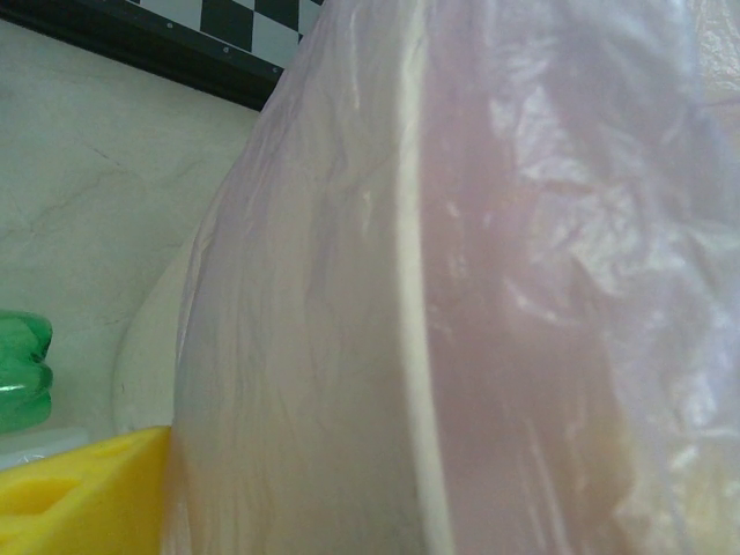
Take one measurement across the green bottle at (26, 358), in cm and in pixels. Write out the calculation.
Physical size: about 5.7 cm
Edge pixels: (26, 312), (26, 428)
Size in the image = 428 - 312 = 116 px
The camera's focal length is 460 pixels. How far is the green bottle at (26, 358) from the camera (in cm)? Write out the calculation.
Depth = focal length * physical size / size in the image = 460 * 5.7 / 116 = 22.6 cm
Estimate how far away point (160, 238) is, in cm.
31.5
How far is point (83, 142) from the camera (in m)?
0.299
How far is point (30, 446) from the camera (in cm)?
24.9
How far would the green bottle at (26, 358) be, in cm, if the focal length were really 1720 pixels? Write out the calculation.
Depth = focal length * physical size / size in the image = 1720 * 5.7 / 116 = 84.5 cm
